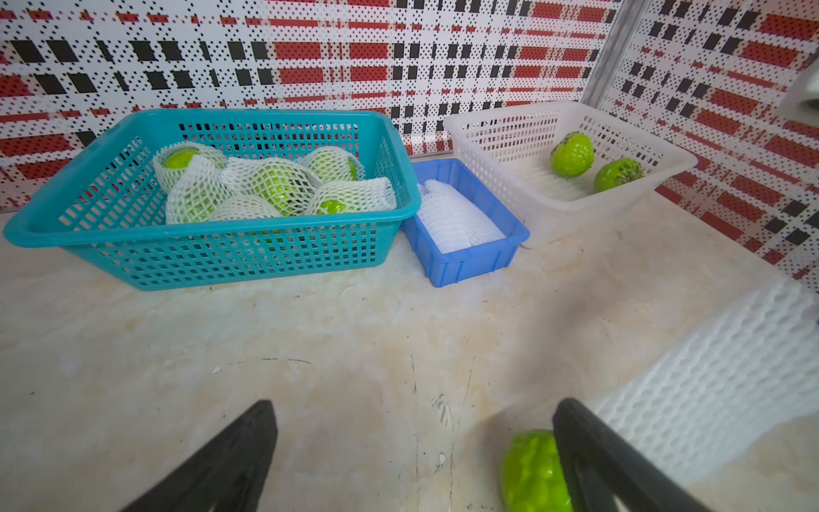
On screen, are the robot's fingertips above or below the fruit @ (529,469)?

Above.

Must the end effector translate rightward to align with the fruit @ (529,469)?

Yes.

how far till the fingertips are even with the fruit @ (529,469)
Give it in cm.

5.1

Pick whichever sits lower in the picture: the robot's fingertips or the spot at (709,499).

The spot at (709,499).

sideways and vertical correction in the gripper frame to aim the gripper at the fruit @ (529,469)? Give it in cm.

right by 7.9, down by 12.6

